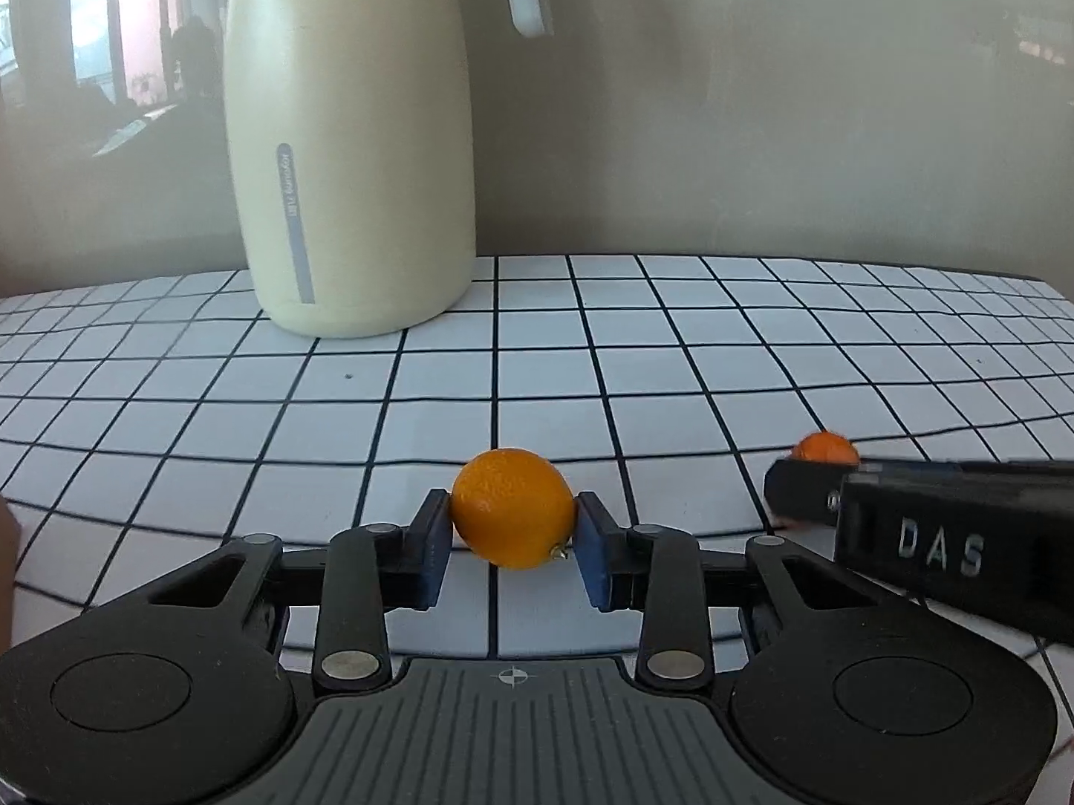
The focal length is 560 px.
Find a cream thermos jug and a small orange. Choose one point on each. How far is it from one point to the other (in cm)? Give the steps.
Cream thermos jug: at (347, 74), depth ≈ 21.0 cm
Small orange: at (512, 506), depth ≈ 13.7 cm
Gap in the image plane ≈ 17.9 cm
Depth gap = 21.0 − 13.7 = 7.3 cm
Total distance = √(gap in the image plane² + depth gap²) = √(17.9² + 7.3²) = 19.3 cm
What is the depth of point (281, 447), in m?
0.211
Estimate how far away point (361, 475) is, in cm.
19.9
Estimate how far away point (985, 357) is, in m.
0.259
